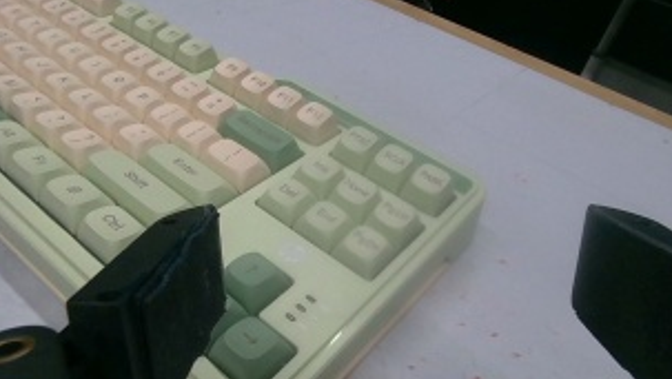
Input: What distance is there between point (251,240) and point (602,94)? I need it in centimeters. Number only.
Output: 40.2
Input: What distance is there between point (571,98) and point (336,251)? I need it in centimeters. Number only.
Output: 31.4
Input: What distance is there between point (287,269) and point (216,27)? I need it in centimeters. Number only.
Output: 27.9
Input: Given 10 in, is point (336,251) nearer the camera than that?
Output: Yes
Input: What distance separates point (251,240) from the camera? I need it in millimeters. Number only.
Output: 179
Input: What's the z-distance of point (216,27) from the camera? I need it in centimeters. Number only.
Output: 39.0
